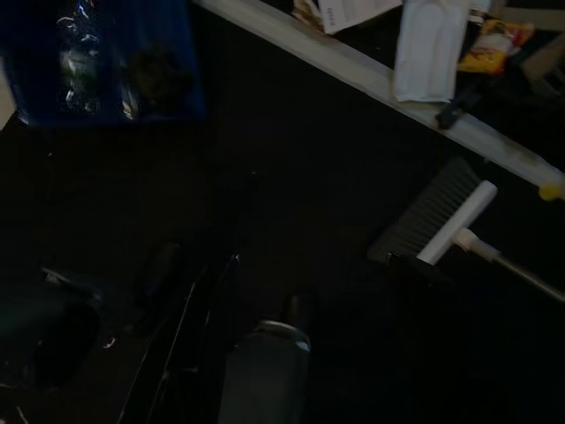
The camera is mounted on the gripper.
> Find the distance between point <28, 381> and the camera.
30.1 cm
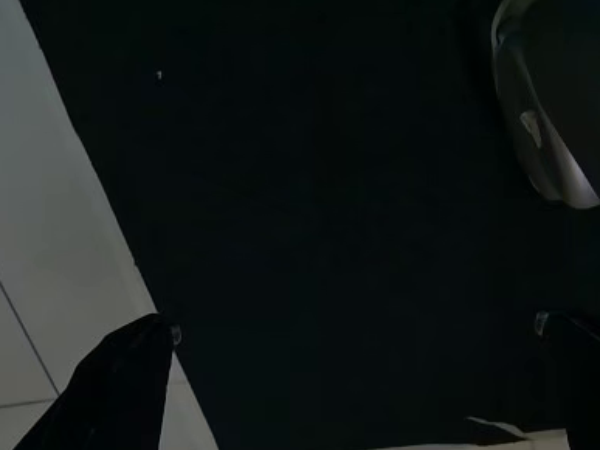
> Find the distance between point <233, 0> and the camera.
58.0 cm
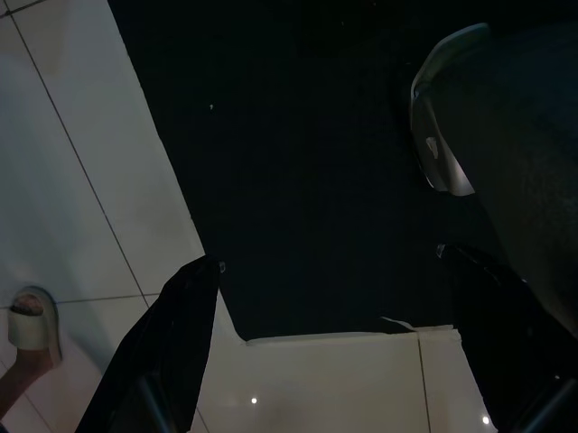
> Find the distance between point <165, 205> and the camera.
72.1 cm
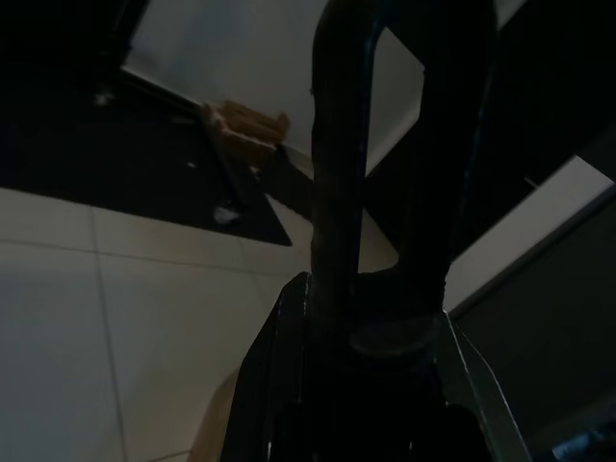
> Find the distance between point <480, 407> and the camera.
6.1 cm
